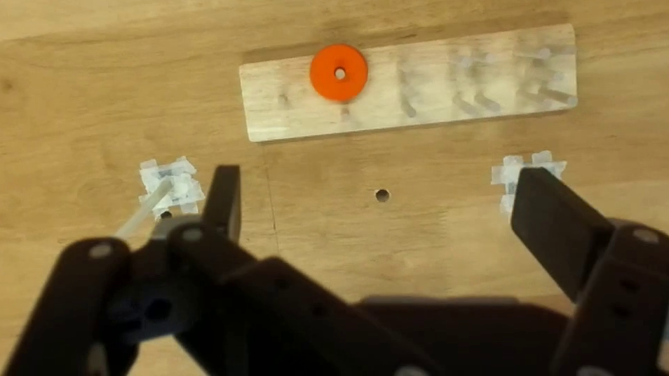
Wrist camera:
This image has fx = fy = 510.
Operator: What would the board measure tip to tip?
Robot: approximately 21.7 centimeters
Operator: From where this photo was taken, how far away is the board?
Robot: approximately 35.2 centimeters
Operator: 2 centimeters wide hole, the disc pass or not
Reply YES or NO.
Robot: NO
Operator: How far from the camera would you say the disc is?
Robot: approximately 33.4 centimeters
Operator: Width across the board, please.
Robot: approximately 5.5 centimeters
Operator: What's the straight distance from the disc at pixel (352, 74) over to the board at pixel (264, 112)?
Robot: approximately 6.5 centimeters
